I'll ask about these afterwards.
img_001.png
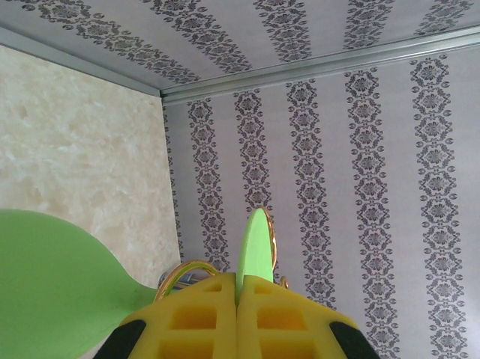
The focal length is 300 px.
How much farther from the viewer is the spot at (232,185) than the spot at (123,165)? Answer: 7.7 inches.
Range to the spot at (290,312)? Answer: 2.8 inches.
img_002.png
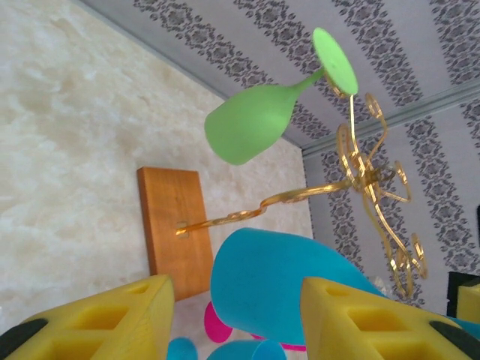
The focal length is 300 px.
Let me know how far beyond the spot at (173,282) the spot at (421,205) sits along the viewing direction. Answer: 13.1 inches.
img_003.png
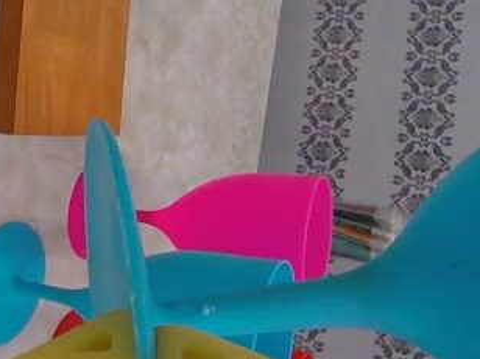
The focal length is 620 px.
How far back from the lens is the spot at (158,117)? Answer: 21.3 inches.
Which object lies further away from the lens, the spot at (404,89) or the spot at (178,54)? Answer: The spot at (404,89).
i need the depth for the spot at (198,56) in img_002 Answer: 25.2 inches.
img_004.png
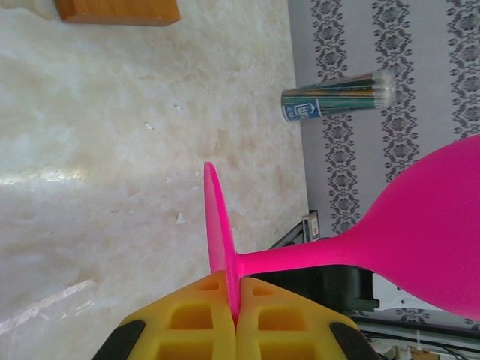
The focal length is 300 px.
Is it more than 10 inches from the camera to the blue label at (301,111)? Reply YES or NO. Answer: YES.
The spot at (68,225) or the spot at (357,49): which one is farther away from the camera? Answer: The spot at (357,49).
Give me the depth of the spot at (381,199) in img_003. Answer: 34.6 inches.
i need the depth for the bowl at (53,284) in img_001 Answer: 4.5 inches.
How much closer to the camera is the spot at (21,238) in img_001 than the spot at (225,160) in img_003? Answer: 23.8 inches.
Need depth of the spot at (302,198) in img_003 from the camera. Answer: 14.7 inches.
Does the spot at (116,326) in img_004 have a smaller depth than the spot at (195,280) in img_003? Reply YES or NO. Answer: YES.
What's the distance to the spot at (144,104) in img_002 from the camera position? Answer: 20.7 inches.
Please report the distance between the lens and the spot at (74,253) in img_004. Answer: 8.1 inches.
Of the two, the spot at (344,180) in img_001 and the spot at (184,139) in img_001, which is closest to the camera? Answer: The spot at (344,180) in img_001.
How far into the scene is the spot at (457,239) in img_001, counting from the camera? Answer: 24.9 inches.
